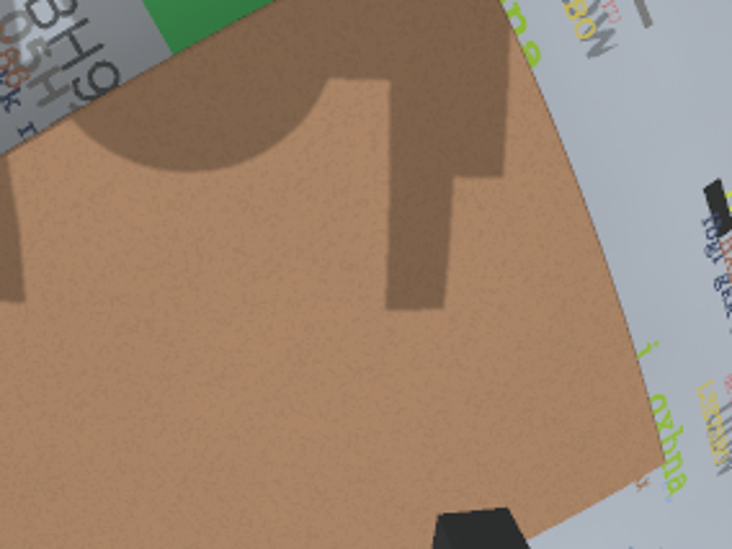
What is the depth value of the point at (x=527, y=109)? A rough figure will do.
6 inches
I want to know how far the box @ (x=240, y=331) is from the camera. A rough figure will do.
7 inches
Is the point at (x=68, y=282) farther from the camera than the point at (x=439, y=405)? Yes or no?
No
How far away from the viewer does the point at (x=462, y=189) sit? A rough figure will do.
6 inches
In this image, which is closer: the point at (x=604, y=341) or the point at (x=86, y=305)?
The point at (x=86, y=305)
